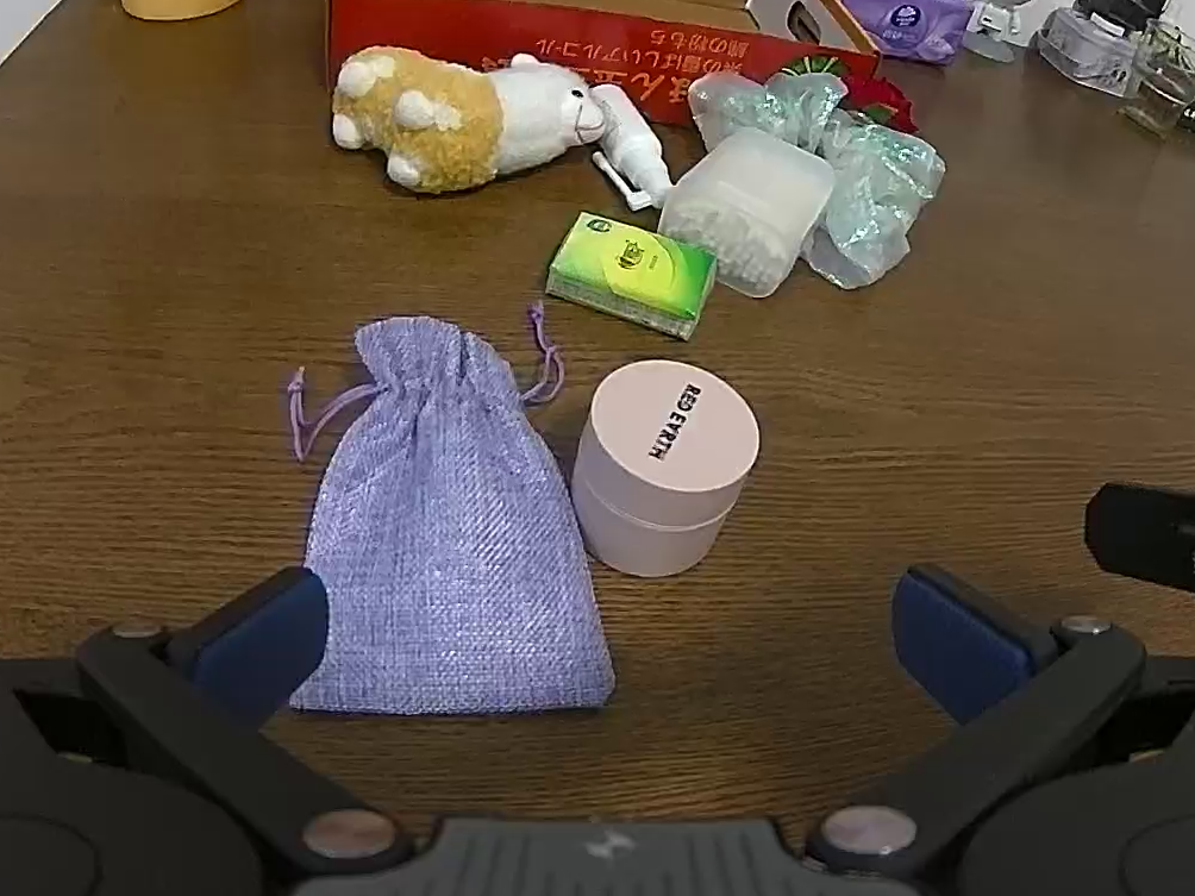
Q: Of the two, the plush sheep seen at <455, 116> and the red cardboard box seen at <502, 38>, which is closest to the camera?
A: The plush sheep is closer.
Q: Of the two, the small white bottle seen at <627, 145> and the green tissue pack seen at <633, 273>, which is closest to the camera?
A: The green tissue pack is closer.
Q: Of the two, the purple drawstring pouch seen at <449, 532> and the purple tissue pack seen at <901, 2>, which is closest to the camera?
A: The purple drawstring pouch is closer.
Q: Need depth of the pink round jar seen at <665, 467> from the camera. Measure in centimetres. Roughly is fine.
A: Maybe 27 centimetres.
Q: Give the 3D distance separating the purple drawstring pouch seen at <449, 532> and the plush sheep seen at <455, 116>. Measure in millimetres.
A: Estimated: 210 millimetres.
